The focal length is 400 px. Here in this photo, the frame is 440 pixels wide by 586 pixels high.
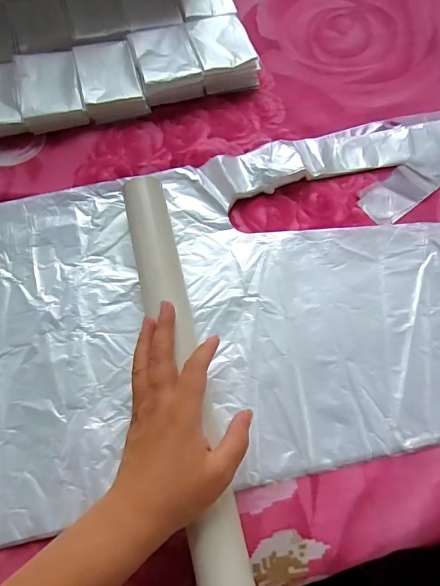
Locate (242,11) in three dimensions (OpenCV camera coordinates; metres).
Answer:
(0.028, -0.347, 0.491)

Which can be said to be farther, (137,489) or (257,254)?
(257,254)

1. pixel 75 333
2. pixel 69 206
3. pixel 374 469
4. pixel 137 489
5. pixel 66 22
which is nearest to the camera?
pixel 137 489

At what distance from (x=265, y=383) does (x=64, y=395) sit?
171 millimetres

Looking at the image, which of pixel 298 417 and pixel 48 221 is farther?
pixel 48 221

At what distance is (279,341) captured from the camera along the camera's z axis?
0.354m

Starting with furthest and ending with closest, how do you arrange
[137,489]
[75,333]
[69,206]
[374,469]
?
[69,206] → [75,333] → [374,469] → [137,489]

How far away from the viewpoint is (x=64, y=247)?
0.384 metres

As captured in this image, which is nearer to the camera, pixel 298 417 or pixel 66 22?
pixel 298 417

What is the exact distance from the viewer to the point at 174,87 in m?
0.431

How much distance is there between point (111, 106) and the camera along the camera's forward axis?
1.403 ft

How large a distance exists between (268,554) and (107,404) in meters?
0.173

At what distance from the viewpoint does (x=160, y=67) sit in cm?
42.5

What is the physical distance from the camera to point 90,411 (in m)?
0.335

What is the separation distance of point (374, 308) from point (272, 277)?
0.097 m

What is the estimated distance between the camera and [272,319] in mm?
362

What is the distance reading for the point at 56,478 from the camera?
318 mm

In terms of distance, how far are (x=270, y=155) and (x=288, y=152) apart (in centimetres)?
1.8

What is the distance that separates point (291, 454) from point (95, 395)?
0.171 meters

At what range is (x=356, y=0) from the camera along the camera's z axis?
0.496 metres

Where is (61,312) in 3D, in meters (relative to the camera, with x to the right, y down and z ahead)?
(-0.143, 0.018, 0.361)

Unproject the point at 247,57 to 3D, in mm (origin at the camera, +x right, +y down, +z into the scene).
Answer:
(30, -255, 433)

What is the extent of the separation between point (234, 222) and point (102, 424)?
0.730 feet
